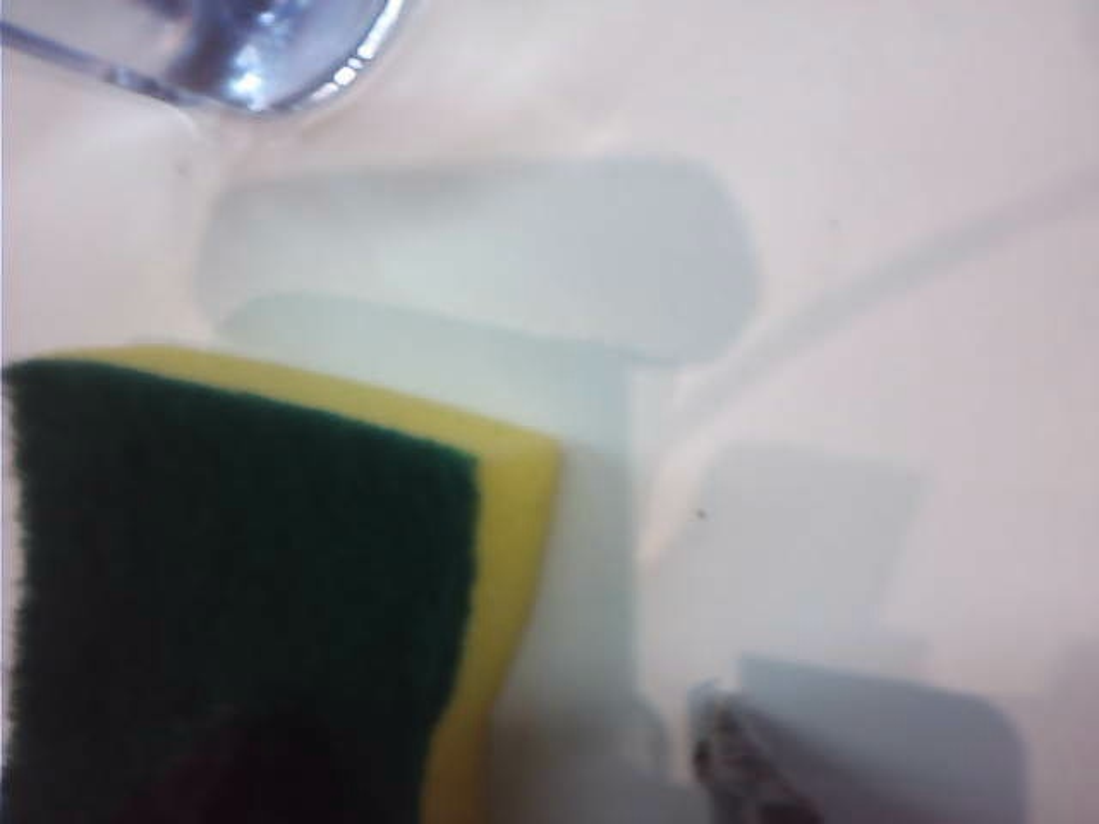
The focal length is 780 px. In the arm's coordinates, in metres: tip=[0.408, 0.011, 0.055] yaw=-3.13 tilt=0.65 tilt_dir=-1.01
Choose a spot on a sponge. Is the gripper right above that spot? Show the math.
Sponge: pixel (280, 579)
Spot straight below the gripper: (486, 713)
Offset right in the picture: about -0.020 m
Offset up in the picture: about 0.017 m
Picture right, in the arm's axes = (cos(yaw), sin(yaw)) = (cos(-3.13), sin(-3.13)) = (-1.000, -0.012)
Picture up, in the arm's axes = (-sin(yaw), cos(yaw)) = (0.012, -1.000)
Move = offset right * picture right + offset up * picture up = -0.020 * (-1.000, -0.012) + 0.017 * (0.012, -1.000) = (0.020, -0.017) m
New position = tip + move = (0.408, 0.011) + (0.020, -0.017) = (0.428, -0.006) m
Length of the move = sqrt(0.020^2 + (-0.017)^2) = 0.026 m
Lined up (within 0.02 m)? 0.026 >= 0.02, so no
